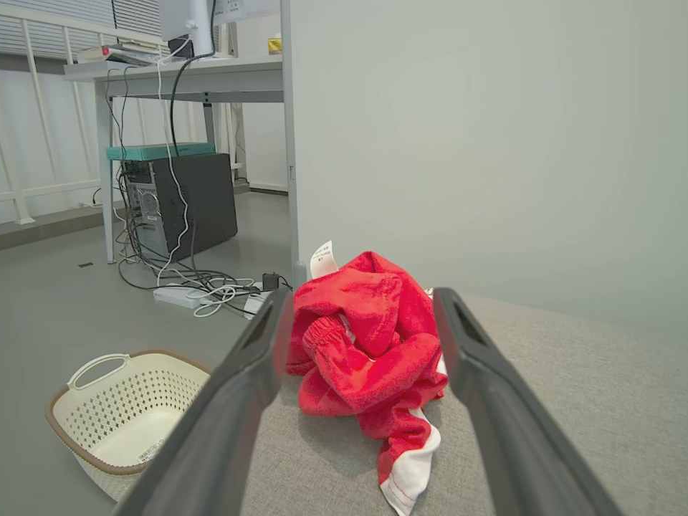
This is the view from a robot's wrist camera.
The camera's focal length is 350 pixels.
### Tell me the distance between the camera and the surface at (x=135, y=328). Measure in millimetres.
1080 mm

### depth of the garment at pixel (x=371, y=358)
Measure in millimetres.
285 mm

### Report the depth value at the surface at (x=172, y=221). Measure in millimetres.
1501 mm

